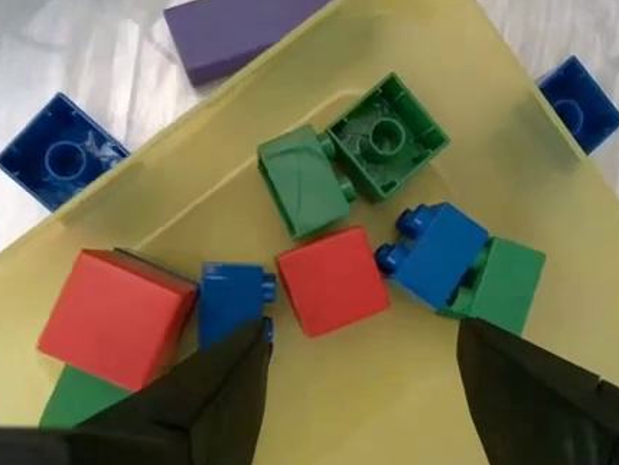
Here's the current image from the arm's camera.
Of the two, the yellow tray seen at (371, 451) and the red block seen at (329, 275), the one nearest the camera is the red block.
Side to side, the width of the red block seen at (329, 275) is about 2.9 cm.
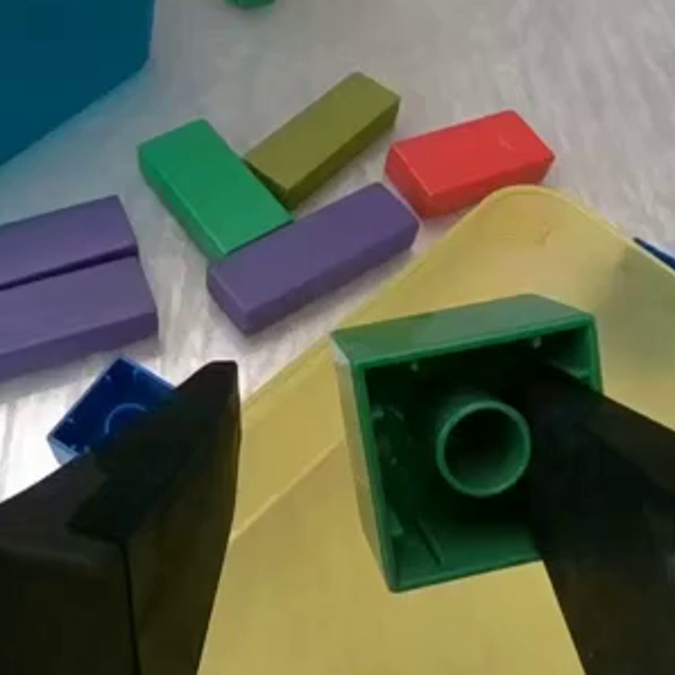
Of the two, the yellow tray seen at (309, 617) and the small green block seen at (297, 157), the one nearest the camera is the yellow tray.
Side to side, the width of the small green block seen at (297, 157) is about 2.8 cm.
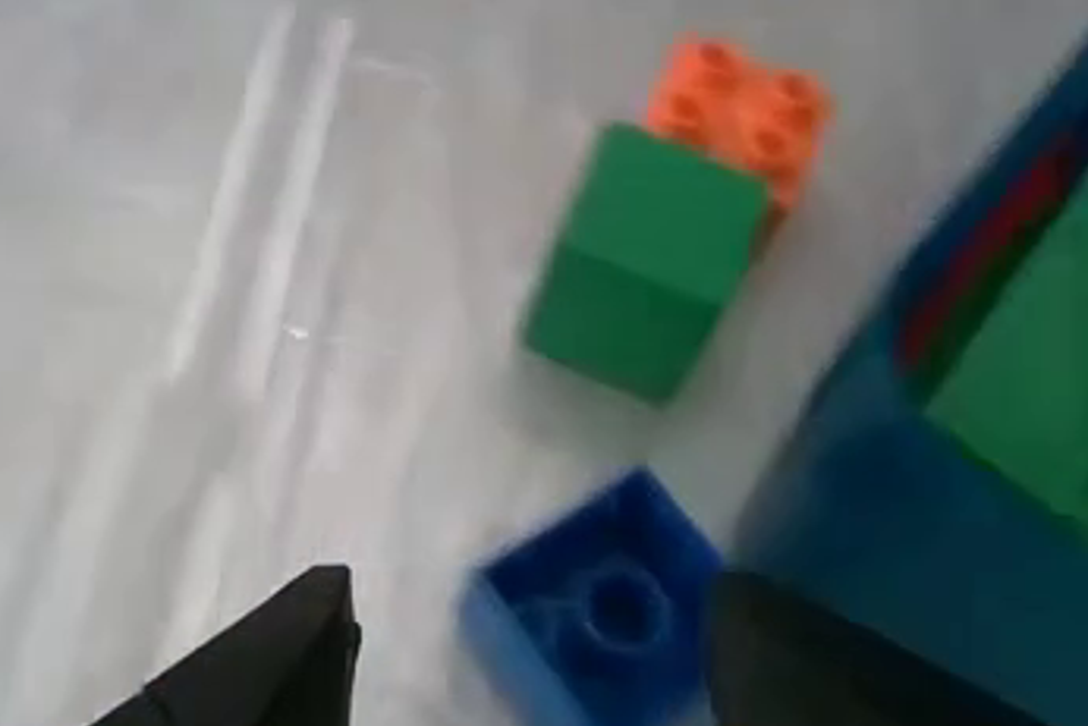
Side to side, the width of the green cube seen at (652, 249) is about 2.8 cm.
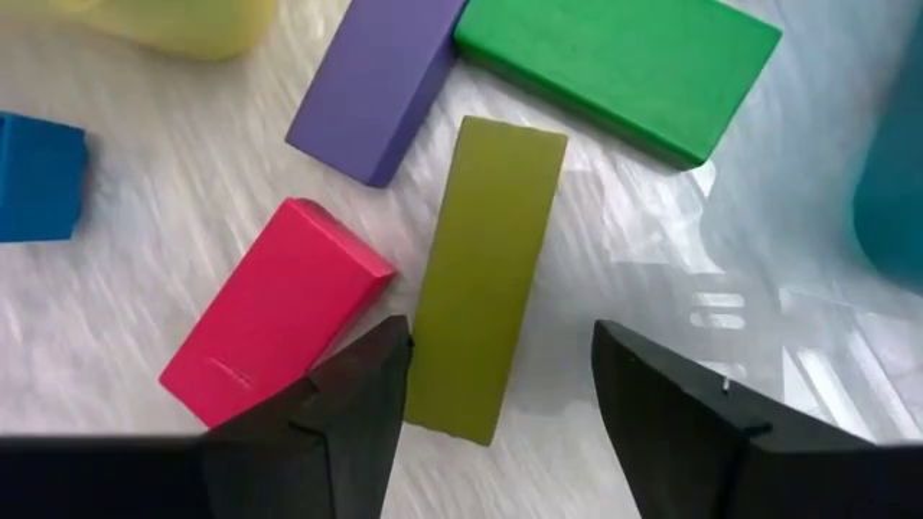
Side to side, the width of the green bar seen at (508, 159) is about 2.2 cm.
